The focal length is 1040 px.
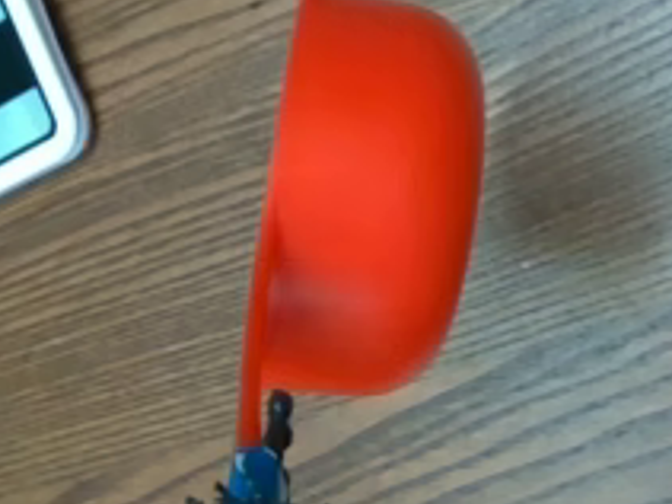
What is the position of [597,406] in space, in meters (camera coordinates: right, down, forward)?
(0.069, 0.041, 0.281)

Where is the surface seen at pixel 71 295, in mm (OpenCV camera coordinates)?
(-88, 14, 341)

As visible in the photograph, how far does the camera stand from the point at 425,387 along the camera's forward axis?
0.980 ft

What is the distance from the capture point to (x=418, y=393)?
299 mm

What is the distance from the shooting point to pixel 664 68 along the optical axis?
0.27m

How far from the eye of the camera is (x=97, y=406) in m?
0.34

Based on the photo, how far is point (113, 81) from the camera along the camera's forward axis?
0.33 m

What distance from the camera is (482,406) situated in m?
0.29

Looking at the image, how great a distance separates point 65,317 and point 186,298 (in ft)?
0.16

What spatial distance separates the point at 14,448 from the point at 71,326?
0.05 m

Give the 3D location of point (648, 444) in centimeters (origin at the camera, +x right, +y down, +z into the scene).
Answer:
(8.1, 5.0, 27.7)

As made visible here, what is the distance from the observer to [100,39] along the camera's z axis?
12.99 inches

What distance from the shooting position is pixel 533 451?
0.29m

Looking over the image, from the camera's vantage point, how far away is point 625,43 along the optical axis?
10.69 inches

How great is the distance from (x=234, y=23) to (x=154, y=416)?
127mm

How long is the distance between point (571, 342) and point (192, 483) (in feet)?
0.42
